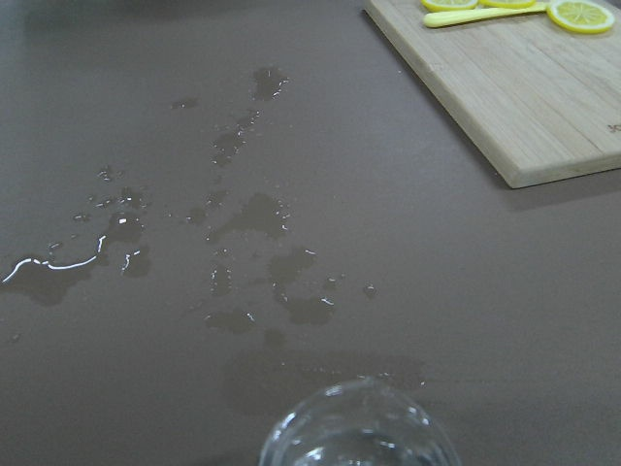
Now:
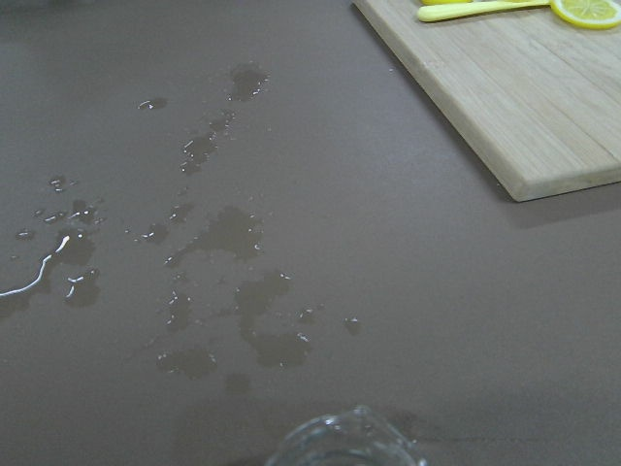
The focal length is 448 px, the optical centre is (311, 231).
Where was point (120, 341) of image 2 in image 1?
[172, 304]
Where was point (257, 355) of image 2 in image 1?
[289, 315]
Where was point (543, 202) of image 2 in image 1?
[536, 189]
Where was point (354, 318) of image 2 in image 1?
[371, 286]
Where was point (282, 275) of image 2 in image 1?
[307, 250]
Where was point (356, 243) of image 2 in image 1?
[371, 224]
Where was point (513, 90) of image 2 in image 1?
[511, 90]
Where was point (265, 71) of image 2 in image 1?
[284, 73]
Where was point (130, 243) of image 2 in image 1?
[174, 224]
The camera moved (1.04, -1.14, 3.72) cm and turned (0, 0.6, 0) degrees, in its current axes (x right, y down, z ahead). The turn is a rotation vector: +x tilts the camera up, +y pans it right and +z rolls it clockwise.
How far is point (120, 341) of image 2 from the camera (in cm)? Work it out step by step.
Match in image 1: (172, 304)
Lens distortion: small
Without the rotation = (172, 304) rotated by (0, -0.6, 0) degrees = (167, 304)
Parallax in x = 167 - 120 = 47 px
Pixels from centre = 167 - 311 = -144 px
Depth = (focal length · move right - pixels from centre · move ahead) / parallax = (448 · 1.04 - (-144) · 3.72) / 47 = (465.92 - (-535.68)) / 47 = 1001.6 / 47 = 21.3 cm
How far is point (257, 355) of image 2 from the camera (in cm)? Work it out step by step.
Match in image 1: (289, 315)
Lens distortion: small
Without the rotation = (289, 315) rotated by (0, -0.6, 0) degrees = (284, 315)
Parallax in y = 315 - 355 = -40 px
Pixels from centre = 315 - 231 = 84 px
Depth = (focal length · move down - pixels from centre · move ahead) / parallax = (448 · (-1.14) - 84 · 3.72) / (-40) = (-510.72 - 312.48) / (-40) = -823.2 / (-40) = 20.6 cm
